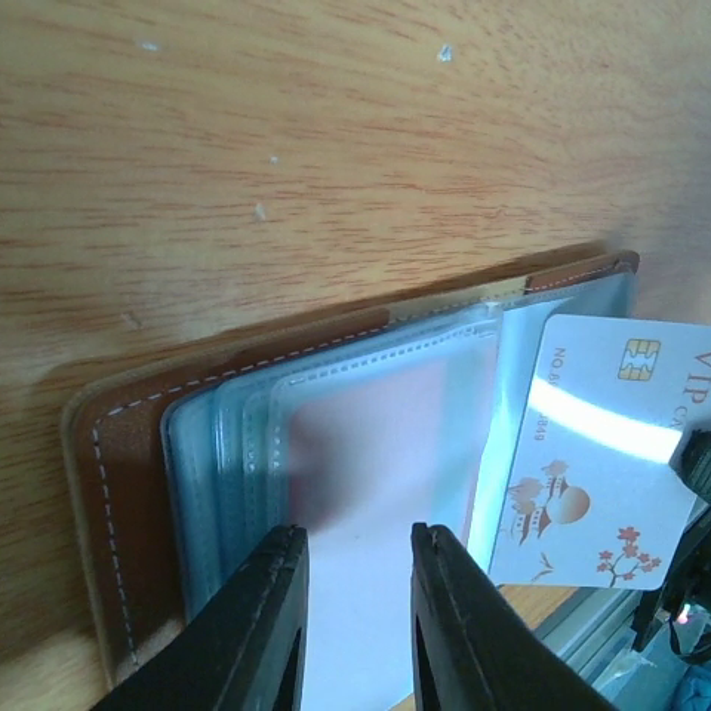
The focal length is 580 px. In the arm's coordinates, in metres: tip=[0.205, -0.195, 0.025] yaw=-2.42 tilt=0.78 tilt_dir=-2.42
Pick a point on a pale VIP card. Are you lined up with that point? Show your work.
Pale VIP card: pixel (594, 514)
Where the gripper would land if it went straight down: (324, 529)
Offset right in the picture ≈ 0.087 m
Offset up in the picture ≈ -0.042 m (as if seen from straight overhead; perspective puts the point's pixel above the landing spot)
Picture right, in the arm's axes = (cos(yaw), sin(yaw)) = (cos(-2.42), sin(-2.42)) = (-0.751, -0.661)
Picture up, in the arm's axes = (-sin(yaw), cos(yaw)) = (0.661, -0.751)
Move = offset right × picture right + offset up × picture up = 0.087 × (-0.751, -0.661) + (-0.042) × (0.661, -0.751) = (-0.093, -0.026) m
New position = tip + move = (0.205, -0.195) + (-0.093, -0.026) = (0.112, -0.221) m
Distance to move = √((-0.093)² + (-0.026)²) = 0.097 m
Lined up (within 0.02 m)? 0.097 ≥ 0.02, so no
